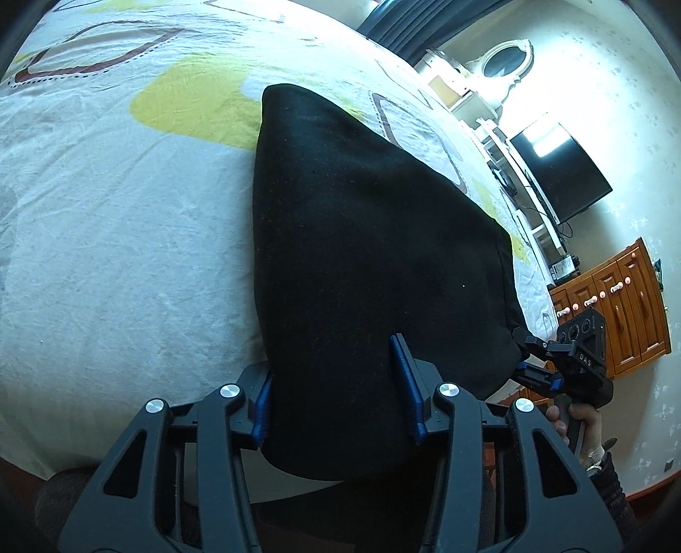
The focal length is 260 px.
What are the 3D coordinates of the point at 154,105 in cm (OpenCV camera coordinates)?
(-14.2, -13.0, 13.2)

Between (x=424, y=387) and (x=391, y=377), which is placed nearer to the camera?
(x=424, y=387)

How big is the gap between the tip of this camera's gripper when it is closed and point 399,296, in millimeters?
39

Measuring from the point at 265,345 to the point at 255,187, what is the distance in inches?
3.40

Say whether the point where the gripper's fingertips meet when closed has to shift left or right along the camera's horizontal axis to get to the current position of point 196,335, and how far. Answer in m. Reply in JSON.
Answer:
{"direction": "left", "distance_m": 0.063}

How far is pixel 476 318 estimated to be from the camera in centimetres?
17.1

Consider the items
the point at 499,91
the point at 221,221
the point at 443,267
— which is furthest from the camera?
the point at 499,91

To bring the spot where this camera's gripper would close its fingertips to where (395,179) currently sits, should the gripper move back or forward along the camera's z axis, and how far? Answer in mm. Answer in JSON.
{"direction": "forward", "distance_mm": 37}

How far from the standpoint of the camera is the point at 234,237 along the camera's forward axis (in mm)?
134

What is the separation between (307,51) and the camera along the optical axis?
0.362 m

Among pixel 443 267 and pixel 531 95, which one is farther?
pixel 531 95

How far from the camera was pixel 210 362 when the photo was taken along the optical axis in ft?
0.333

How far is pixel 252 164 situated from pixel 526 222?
173.0cm

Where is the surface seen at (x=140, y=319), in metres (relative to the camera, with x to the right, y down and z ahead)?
(-0.087, 0.020, 0.089)

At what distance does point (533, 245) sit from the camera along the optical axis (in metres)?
1.270

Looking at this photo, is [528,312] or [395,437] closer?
[395,437]

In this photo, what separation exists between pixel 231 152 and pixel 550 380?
1.278 feet

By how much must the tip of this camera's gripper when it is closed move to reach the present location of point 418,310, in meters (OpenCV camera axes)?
(0.043, -0.015, 0.008)

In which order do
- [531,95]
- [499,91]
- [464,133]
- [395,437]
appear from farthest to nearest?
[499,91], [531,95], [464,133], [395,437]

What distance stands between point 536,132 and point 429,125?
1.755m

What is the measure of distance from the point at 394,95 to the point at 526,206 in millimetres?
1537

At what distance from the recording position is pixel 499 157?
1645 millimetres

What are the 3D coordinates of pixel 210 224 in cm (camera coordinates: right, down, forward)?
(-7.0, -2.7, 12.9)

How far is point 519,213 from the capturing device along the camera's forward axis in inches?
53.90

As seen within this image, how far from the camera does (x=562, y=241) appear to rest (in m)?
1.215

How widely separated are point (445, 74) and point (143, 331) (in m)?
2.898

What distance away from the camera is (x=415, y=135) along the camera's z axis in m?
0.409
